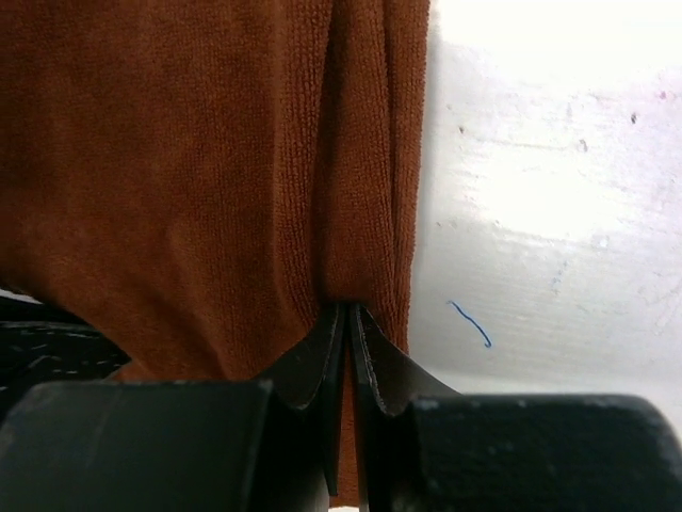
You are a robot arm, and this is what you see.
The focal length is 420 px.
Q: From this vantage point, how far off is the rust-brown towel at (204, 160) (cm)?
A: Close to 13.4 cm.
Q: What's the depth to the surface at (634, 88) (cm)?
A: I'd say 11.0 cm.
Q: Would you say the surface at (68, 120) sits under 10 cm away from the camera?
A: no
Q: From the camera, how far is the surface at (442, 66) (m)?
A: Approximately 0.114 m.
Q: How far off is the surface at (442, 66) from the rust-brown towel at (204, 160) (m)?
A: The distance is about 0.078 m.
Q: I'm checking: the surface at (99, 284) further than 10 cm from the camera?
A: yes
